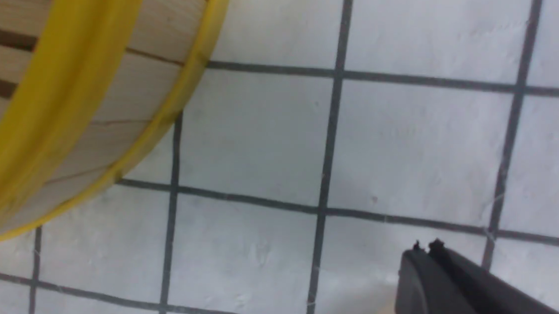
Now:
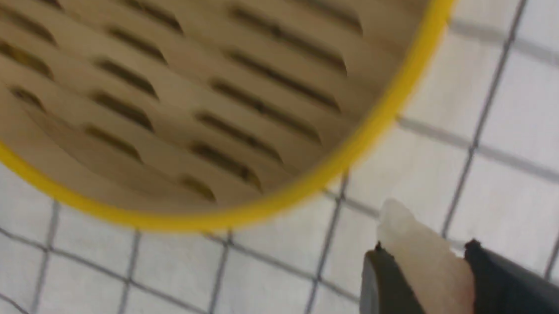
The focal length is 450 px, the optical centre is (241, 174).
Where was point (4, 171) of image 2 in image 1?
out of view
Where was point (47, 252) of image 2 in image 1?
out of view
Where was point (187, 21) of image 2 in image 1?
out of view
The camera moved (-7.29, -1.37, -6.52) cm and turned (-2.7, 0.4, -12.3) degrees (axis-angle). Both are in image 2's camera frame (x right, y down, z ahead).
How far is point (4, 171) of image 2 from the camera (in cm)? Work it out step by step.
Same point in image 1: out of view, so can't triangulate
Depth by eye ≈ 25.2 cm
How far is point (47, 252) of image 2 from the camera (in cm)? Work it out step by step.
Same point in image 1: out of view, so can't triangulate
Depth by eye ≈ 25.6 cm
